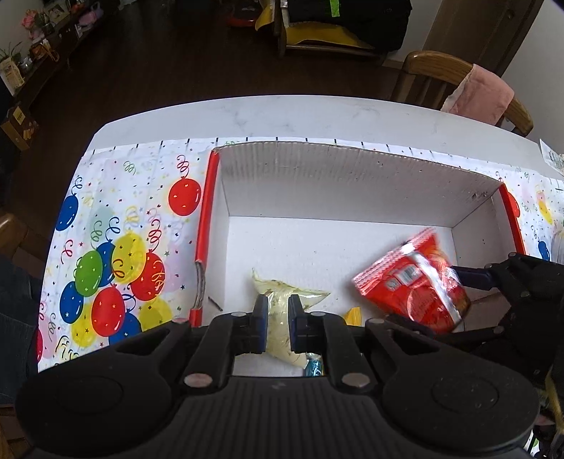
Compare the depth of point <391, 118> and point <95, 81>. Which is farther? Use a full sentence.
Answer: Of point <391, 118> and point <95, 81>, the one with the larger depth is point <95, 81>.
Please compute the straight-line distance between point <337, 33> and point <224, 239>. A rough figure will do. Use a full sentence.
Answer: Measured in 3D, the distance from point <337, 33> to point <224, 239> is 1.8 metres.
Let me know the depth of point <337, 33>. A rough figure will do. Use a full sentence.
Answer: The range from the camera to point <337, 33> is 1.4 metres.
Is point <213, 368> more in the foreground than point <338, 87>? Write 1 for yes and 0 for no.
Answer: 1
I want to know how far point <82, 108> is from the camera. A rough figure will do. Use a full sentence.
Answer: Point <82, 108> has a depth from the camera of 1.4 metres.
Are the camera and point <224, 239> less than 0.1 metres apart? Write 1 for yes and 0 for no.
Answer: 0
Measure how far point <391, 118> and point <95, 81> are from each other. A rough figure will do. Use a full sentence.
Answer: The real-world distance between point <391, 118> and point <95, 81> is approximately 2.2 metres.
